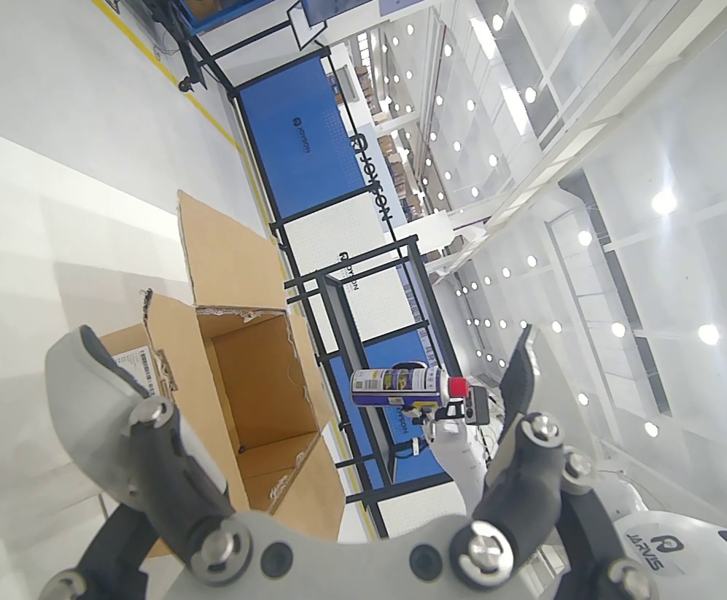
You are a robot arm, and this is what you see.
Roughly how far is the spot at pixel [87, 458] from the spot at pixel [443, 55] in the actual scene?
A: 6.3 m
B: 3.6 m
A
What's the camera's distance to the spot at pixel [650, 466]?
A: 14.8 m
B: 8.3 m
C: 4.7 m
C
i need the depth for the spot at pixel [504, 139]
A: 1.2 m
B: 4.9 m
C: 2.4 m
B
